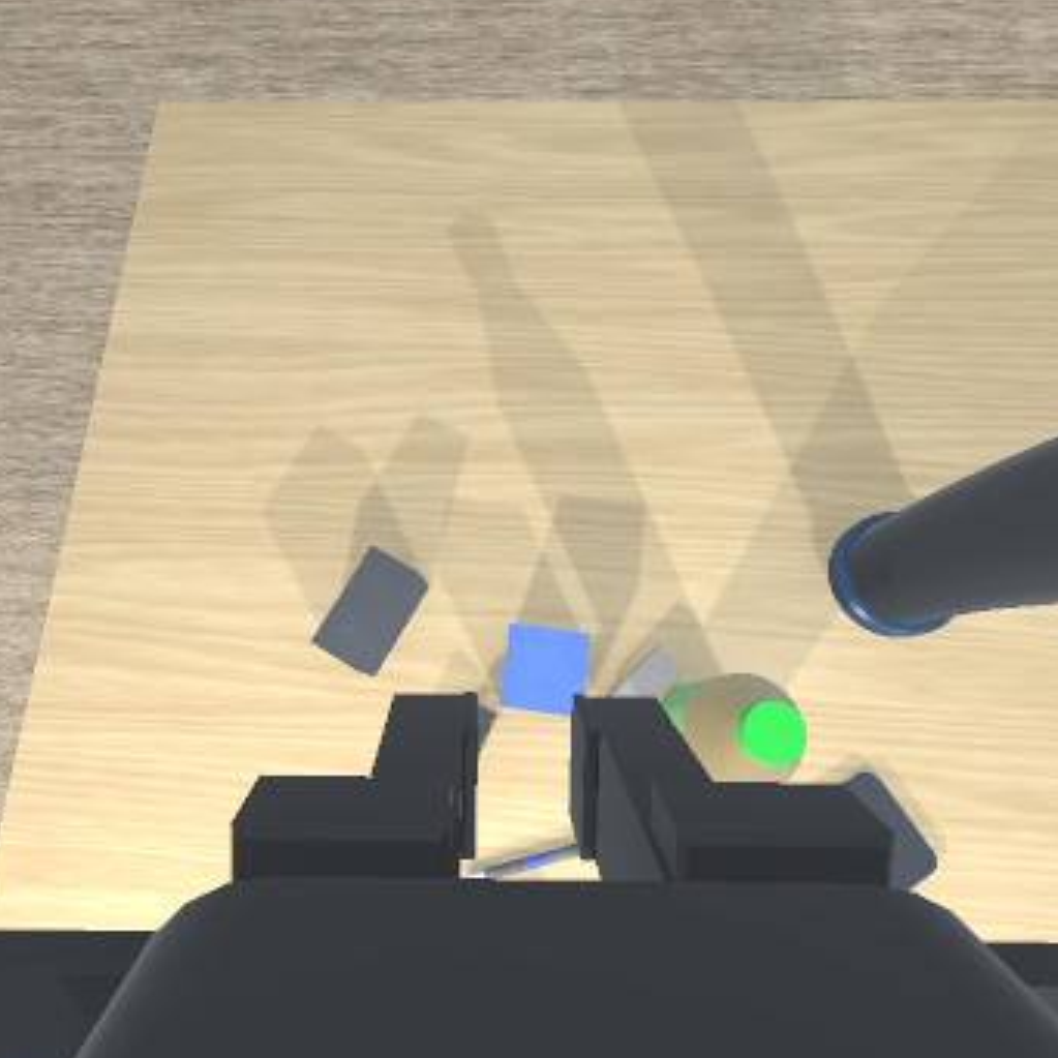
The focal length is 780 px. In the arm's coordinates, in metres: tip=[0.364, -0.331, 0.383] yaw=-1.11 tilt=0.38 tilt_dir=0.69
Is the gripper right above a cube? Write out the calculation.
Cube: pixel (544, 668)
Going straight down, the gripper lands at: (534, 731)
Offset right in the image ≈ 0.007 m
Offset up in the image ≈ 0.041 m
Image right, in the arm's axes = (cos(yaw), sin(yaw)) = (cos(-1.11), sin(-1.11)) = (0.445, -0.896)
Image up, in the arm's axes = (-sin(yaw), cos(yaw)) = (0.896, 0.445)
Move = offset right × image right + offset up × image up = 0.007 × (0.445, -0.896) + 0.041 × (0.896, 0.445) = (0.040, 0.012) m
Goal = tip + move = (0.364, -0.331) + (0.040, 0.012) = (0.404, -0.319) m
Distance to move = √(0.040² + 0.012²) = 0.042 m
Lined up (within 0.02 m)? 0.042 ≥ 0.02, so no
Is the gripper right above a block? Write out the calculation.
Block: pixel (650, 674)
Going straight down, the gripper lands at: (534, 731)
Offset right in the image ≈ 0.082 m
Offset up in the image ≈ 0.040 m
Image right, in the arm's axes = (cos(yaw), sin(yaw)) = (cos(-1.11), sin(-1.11)) = (0.445, -0.896)
Image up, in the arm's axes = (-sin(yaw), cos(yaw)) = (0.896, 0.445)
Move = offset right × image right + offset up × image up = 0.082 × (0.445, -0.896) + 0.040 × (0.896, 0.445) = (0.072, -0.056) m
Goal = tip + move = (0.364, -0.331) + (0.072, -0.056) = (0.436, -0.387) m
Distance to move = √(0.072² + (-0.056)²) = 0.091 m
Lined up (within 0.02 m)? 0.091 ≥ 0.02, so no
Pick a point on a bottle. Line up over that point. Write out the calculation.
Bottle: pixel (727, 727)
Going straight down, the gripper lands at: (534, 731)
Offset right in the image ≈ 0.101 m
Offset up in the image ≈ 0.005 m
Image right, in the arm's axes = (cos(yaw), sin(yaw)) = (cos(-1.11), sin(-1.11)) = (0.445, -0.896)
Image up, in the arm's axes = (-sin(yaw), cos(yaw)) = (0.896, 0.445)
Move = offset right × image right + offset up × image up = 0.101 × (0.445, -0.896) + 0.005 × (0.896, 0.445) = (0.049, -0.088) m
Goal = tip + move = (0.364, -0.331) + (0.049, -0.088) = (0.413, -0.419) m
Distance to move = √(0.049² + (-0.088)²) = 0.101 m
Already lined up (within 0.02 m)? 0.101 ≥ 0.02, so no
